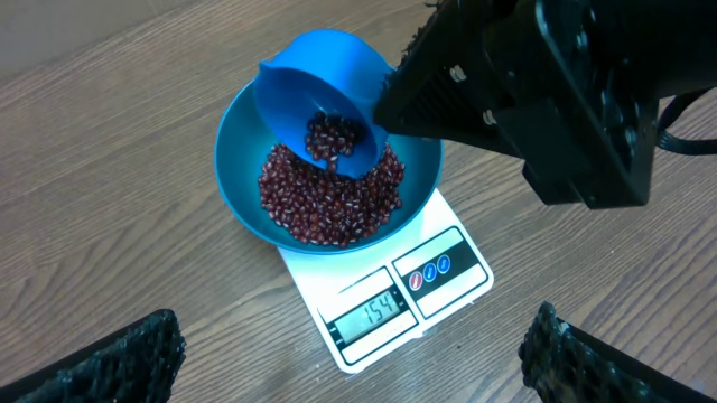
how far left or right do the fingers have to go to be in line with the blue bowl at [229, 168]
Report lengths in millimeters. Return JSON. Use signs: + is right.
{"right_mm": -99}
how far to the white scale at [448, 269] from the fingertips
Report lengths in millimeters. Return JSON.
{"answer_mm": 234}
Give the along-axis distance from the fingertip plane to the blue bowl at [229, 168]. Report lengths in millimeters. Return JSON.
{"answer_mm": 188}
